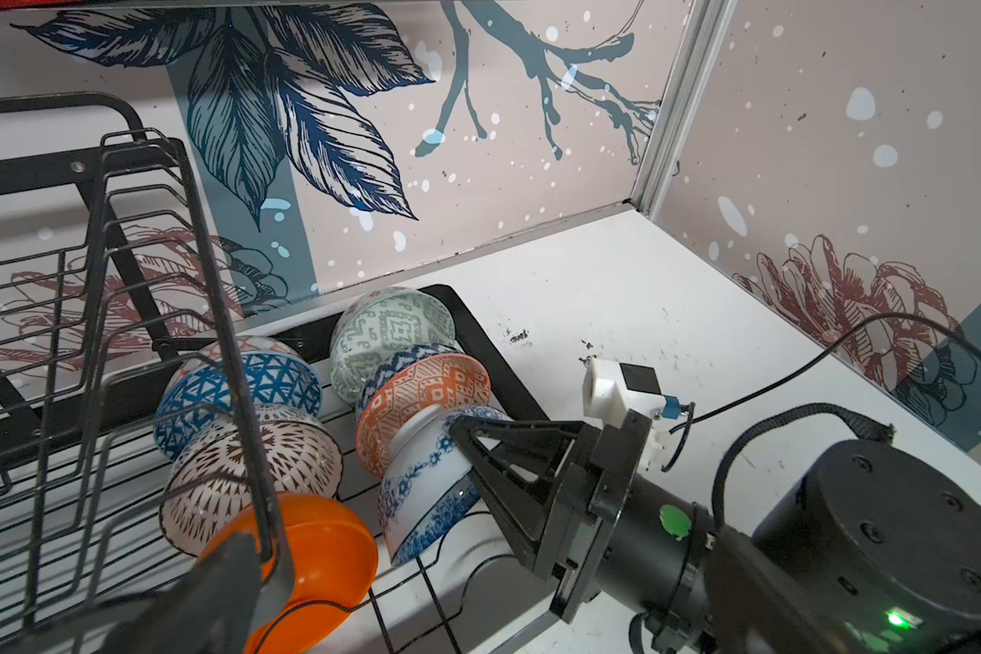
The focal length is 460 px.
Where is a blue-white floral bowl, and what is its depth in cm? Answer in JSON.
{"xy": [429, 498], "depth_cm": 26.2}
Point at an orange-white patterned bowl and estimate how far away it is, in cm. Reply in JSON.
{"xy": [422, 396], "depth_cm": 34.3}
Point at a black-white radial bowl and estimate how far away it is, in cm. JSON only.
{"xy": [299, 450], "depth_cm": 32.0}
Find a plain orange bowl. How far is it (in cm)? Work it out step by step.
Position in the image: (323, 563)
Endpoints: (301, 653), (334, 501)
Apparent size = √((334 − 301)² + (653 − 501)²) = 156 px
Physical size ≈ 9.8 cm
Depth = focal length × physical size ÷ apparent size = 460 × 9.8 ÷ 156 = 28.9 cm
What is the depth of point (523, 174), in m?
0.664
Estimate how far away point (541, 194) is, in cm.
70.5
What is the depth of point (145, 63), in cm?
37.8
